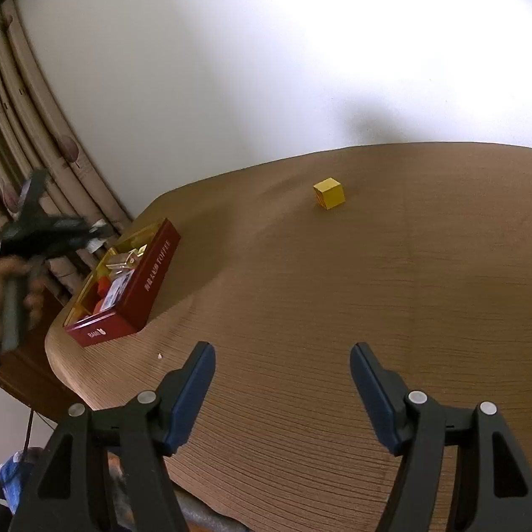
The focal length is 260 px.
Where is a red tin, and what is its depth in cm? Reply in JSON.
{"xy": [146, 279], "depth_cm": 35.1}
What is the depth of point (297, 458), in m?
0.158
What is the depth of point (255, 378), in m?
0.221
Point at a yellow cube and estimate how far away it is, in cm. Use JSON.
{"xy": [330, 193], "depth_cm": 35.3}
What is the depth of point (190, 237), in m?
0.463
